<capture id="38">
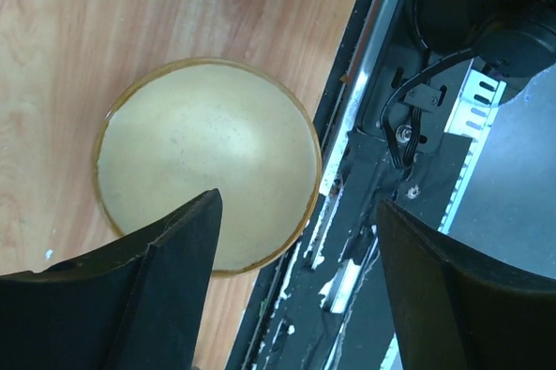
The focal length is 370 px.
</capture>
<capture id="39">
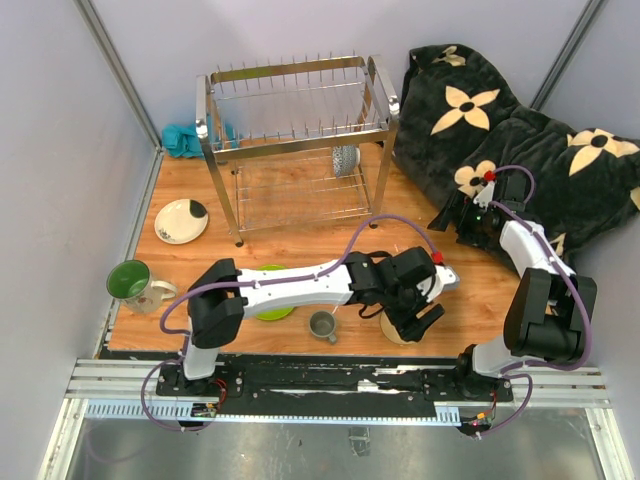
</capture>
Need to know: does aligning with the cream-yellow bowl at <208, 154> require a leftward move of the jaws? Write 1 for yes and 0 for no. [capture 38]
1
